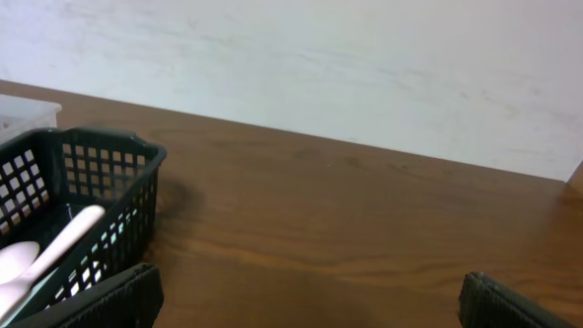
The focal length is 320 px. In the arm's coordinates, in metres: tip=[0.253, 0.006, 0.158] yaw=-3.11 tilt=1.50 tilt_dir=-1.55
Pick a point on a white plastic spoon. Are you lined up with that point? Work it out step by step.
White plastic spoon: pixel (16, 287)
Where the gripper would land, going straight down: below the image
Offset right in the image ≈ -0.205 m
Offset up in the image ≈ 0.103 m
Image right, in the arm's axes = (cos(yaw), sin(yaw)) = (cos(-3.11), sin(-3.11)) = (-1.000, -0.032)
Image up, in the arm's axes = (-sin(yaw), cos(yaw)) = (0.032, -1.000)
Move = offset right × image right + offset up × image up = -0.205 × (-1.000, -0.032) + 0.103 × (0.032, -1.000) = (0.208, -0.096) m
Target = tip + move = (0.253, 0.006) + (0.208, -0.096) = (0.461, -0.090) m
Length of the move = √(0.208² + (-0.096)²) = 0.229 m
Lined up (within 0.02 m)? 0.229 ≥ 0.02, so no
